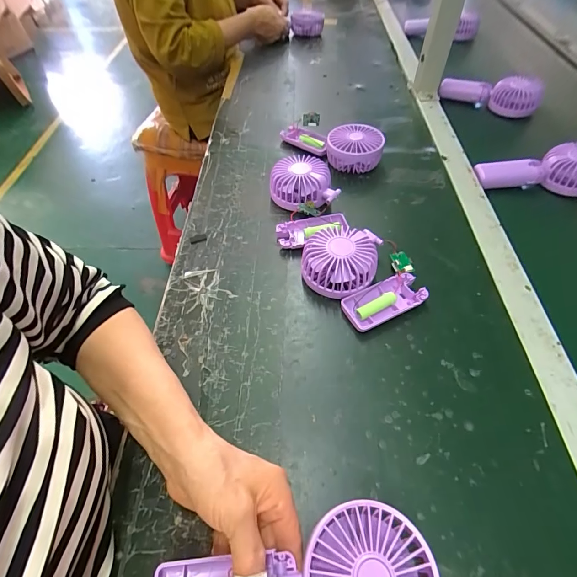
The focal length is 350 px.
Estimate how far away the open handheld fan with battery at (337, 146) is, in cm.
56.5
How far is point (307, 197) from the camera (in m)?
0.447
